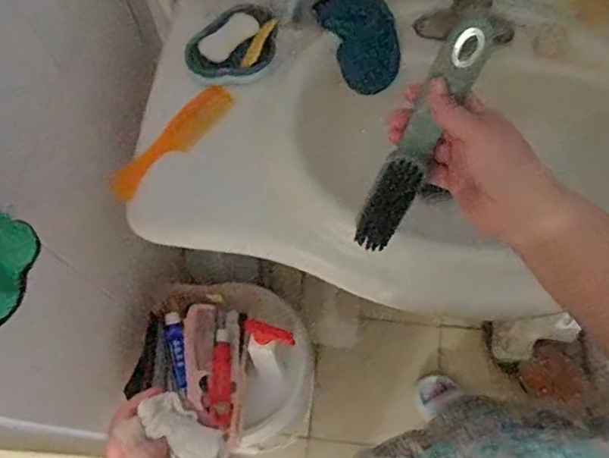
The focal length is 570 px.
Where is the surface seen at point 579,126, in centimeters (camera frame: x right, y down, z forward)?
(38.0, -14.2, 78.6)

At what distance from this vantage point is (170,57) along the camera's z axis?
29.53 inches

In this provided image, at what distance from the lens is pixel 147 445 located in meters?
0.391

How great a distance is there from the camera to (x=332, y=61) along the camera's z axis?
728 mm

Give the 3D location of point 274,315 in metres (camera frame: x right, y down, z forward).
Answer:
(-0.056, 0.162, 1.066)

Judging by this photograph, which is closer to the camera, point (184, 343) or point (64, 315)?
point (64, 315)

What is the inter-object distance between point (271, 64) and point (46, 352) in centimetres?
49.3

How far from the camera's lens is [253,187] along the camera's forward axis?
0.698 meters

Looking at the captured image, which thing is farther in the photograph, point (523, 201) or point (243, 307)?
point (243, 307)

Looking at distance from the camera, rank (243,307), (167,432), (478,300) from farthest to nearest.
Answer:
(243,307), (478,300), (167,432)

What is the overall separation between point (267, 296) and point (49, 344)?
1.318ft

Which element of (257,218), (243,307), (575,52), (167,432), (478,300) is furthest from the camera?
(243,307)

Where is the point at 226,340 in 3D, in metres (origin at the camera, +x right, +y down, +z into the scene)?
(-0.137, 0.195, 0.999)

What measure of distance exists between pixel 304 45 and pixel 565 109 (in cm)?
37.5

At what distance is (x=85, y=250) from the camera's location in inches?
34.80

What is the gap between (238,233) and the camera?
26.77 inches

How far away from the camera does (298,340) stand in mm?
1104

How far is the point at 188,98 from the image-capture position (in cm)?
73.1

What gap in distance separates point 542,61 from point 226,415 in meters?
0.724

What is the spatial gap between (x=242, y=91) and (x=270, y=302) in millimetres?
468

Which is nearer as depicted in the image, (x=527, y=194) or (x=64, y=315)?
(x=527, y=194)

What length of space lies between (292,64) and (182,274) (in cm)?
46.3

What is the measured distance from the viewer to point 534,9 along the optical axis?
78.4 cm
